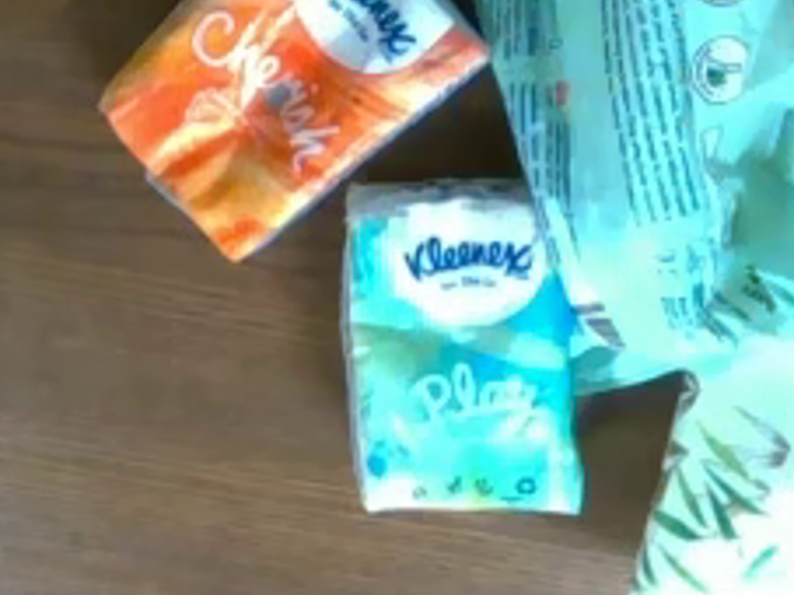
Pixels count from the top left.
Query: Choose false or true: the green wipes pouch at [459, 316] is to the right of the orange packet at [320, 43].
A) true
B) false
Result: A
Query: If you number the objects in this photo along a horizontal line so that the orange packet at [320, 43] gets a larger number than the green wipes pouch, do you start counting from the right or left?
A) right
B) left
Result: A
